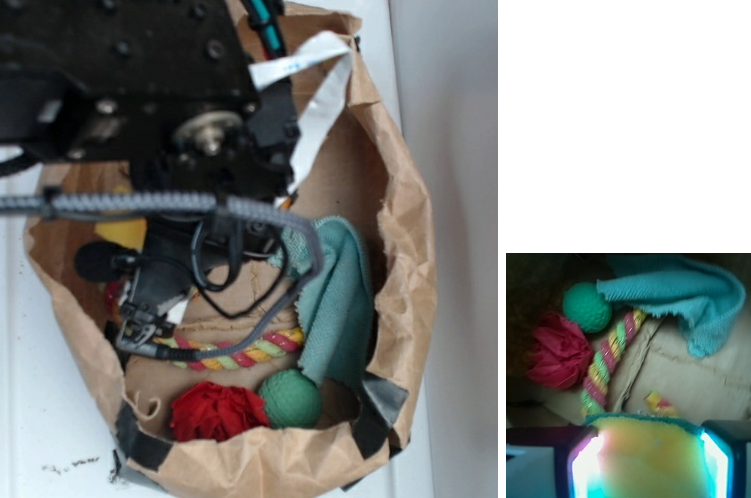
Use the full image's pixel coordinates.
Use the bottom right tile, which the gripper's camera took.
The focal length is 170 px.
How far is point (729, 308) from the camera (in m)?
0.12
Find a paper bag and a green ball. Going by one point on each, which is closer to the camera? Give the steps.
Paper bag: at (717, 380), depth ~ 14.6 cm
Green ball: at (587, 306), depth ~ 12.3 cm
Comparison: 12.3 < 14.6
Closer to the camera: green ball
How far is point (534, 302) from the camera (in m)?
0.14
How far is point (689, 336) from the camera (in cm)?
14.2
